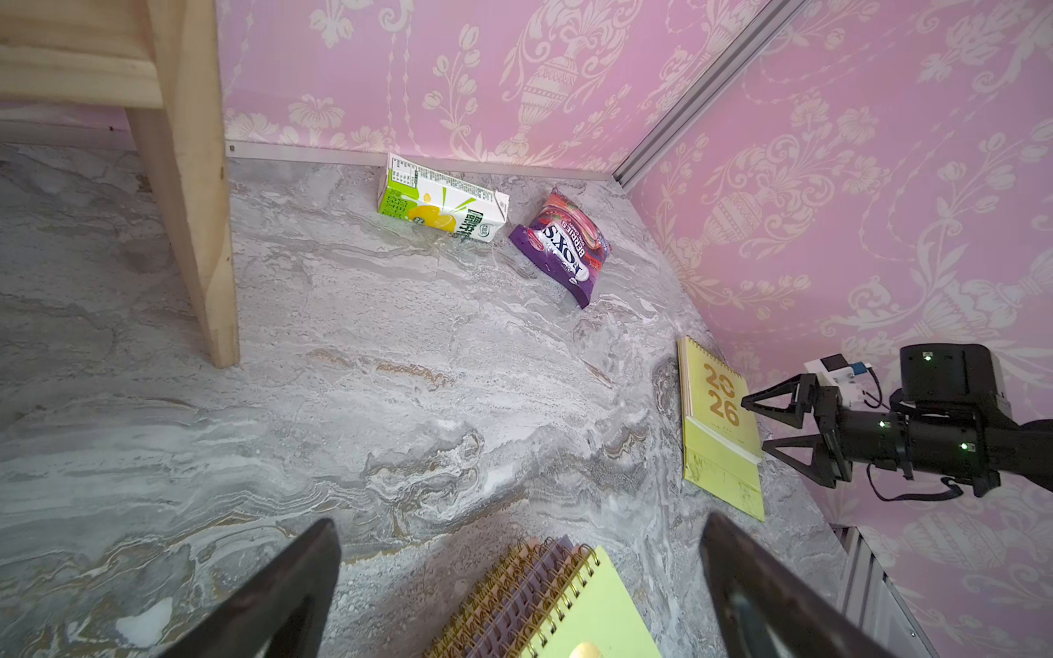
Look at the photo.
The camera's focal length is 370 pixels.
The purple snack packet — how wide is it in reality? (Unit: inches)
Roughly 4.4 inches

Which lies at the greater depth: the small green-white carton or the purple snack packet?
The purple snack packet

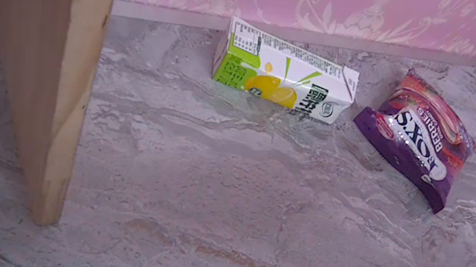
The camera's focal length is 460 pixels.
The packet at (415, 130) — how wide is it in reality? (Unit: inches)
Roughly 4.4 inches

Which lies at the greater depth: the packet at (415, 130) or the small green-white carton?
The packet

